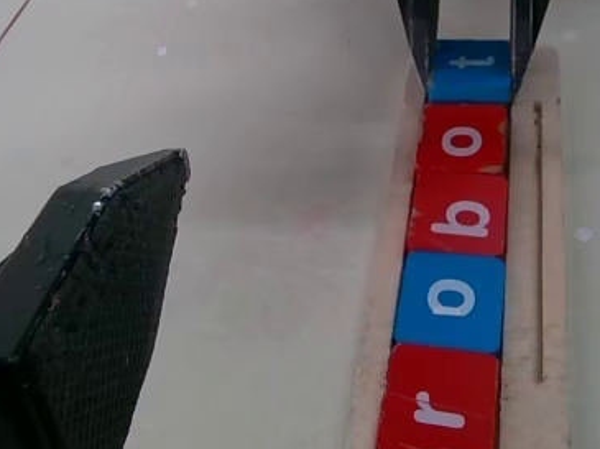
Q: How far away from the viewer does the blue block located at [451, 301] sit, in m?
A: Its depth is about 0.194 m.
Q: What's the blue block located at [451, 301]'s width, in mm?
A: About 30 mm, judging by the image.
